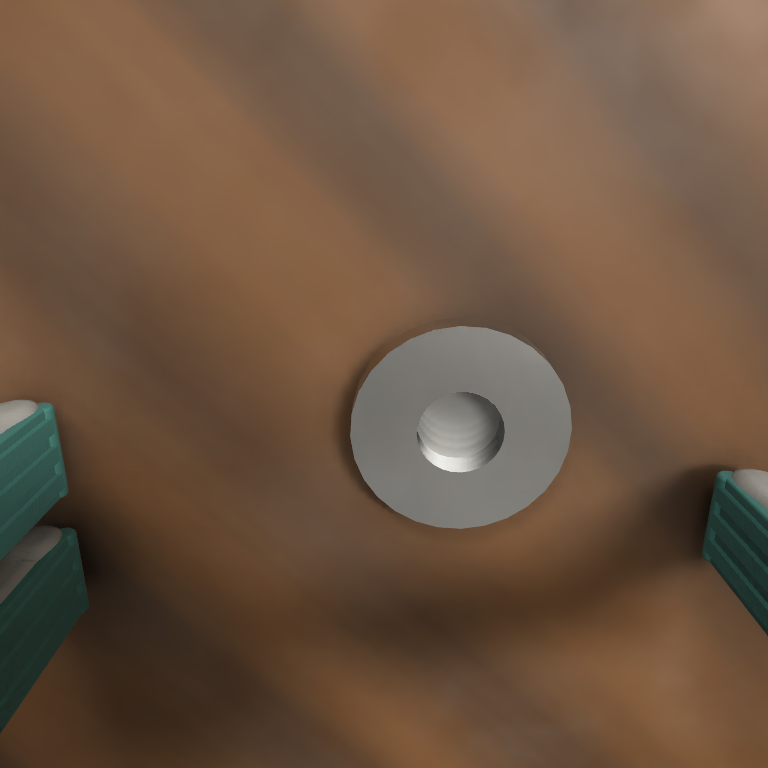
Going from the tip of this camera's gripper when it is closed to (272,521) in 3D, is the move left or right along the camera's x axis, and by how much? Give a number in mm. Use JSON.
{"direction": "left", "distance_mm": 23}

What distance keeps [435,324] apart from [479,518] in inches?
1.51

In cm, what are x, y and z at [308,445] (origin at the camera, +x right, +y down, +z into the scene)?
(-1.5, 1.2, 13.2)

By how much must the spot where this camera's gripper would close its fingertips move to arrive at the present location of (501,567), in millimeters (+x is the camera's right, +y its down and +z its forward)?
(23, 14, 10)

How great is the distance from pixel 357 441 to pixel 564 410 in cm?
3.8

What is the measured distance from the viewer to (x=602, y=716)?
15.4 cm

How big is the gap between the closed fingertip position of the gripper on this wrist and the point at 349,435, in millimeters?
16

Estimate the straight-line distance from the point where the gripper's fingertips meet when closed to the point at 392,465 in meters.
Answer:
0.01

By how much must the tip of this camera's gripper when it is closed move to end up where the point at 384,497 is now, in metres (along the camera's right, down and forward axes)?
(-0.001, -0.003, -0.002)

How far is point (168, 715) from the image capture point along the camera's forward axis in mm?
155

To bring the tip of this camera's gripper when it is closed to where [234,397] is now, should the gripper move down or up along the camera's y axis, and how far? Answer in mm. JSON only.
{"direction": "up", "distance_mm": 21}

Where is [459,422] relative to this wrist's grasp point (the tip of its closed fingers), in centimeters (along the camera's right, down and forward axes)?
(1.3, -1.7, -0.1)

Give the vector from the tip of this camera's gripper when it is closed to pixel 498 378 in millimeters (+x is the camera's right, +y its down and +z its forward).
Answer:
(19, -25, -10)

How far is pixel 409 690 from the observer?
0.499 feet

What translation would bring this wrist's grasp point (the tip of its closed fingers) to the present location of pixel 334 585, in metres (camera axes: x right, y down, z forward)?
(-0.011, 0.018, 0.012)

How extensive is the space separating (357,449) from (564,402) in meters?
0.04

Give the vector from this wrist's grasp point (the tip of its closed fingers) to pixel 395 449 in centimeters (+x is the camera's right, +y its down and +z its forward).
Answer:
(0.1, -1.2, -0.6)

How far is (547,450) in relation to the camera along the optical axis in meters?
0.12

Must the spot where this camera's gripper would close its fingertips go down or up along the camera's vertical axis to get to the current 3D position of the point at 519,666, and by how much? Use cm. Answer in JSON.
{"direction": "down", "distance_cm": 3.8}

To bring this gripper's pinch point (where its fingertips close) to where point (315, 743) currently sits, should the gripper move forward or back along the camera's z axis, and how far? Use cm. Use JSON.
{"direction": "forward", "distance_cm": 2.7}
